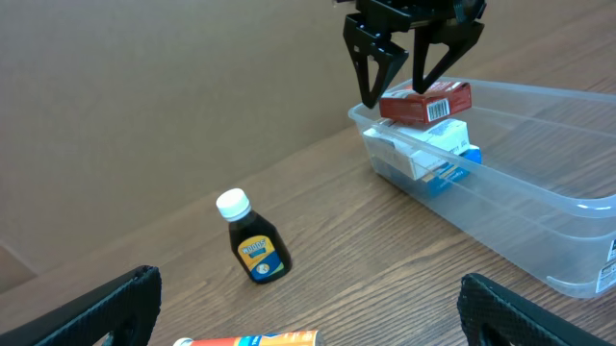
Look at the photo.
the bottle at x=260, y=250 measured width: 1.9 in.
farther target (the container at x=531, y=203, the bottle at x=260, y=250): The bottle.
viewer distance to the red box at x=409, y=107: 13.7 in.
